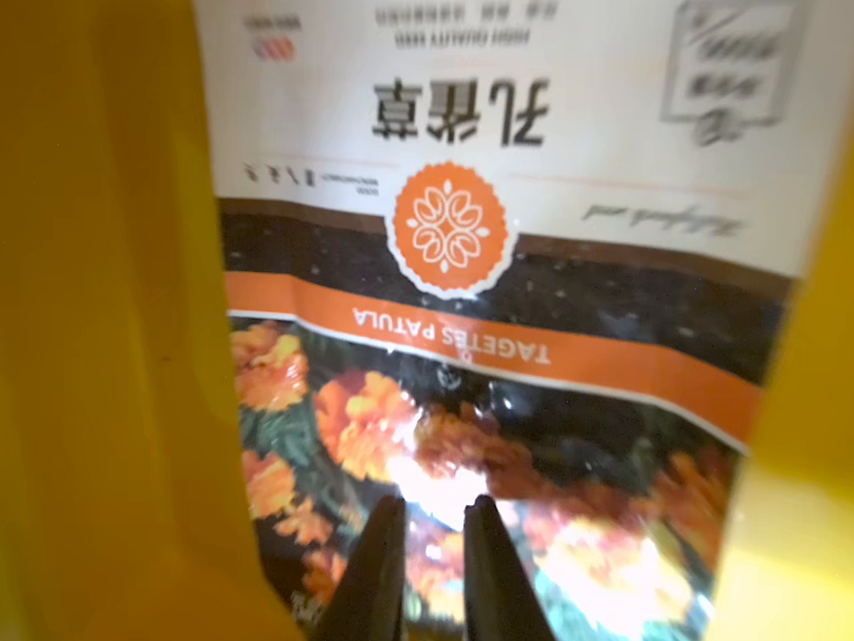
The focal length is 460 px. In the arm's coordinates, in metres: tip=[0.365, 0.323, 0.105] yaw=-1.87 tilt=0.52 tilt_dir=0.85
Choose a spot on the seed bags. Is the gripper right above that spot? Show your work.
Seed bags: pixel (501, 201)
Going straight down, the gripper lands at: (423, 519)
Error right in the picture: about 0.009 m
Error up in the picture: about 0.060 m
Picture right, in the arm's axes = (cos(yaw), sin(yaw)) = (cos(-1.87), sin(-1.87)) = (-0.295, -0.956)
Picture up, in the arm's axes = (-sin(yaw), cos(yaw)) = (0.956, -0.295)
Move = error right * picture right + error up * picture up = 0.009 * (-0.295, -0.956) + 0.060 * (0.956, -0.295) = (0.055, -0.026) m
Goal = tip + move = (0.365, 0.323) + (0.055, -0.026) = (0.420, 0.297) m
Length of the move = sqrt(0.055^2 + (-0.026)^2) = 0.061 m
Lined up (within 0.02 m)? 0.061 >= 0.02, so no
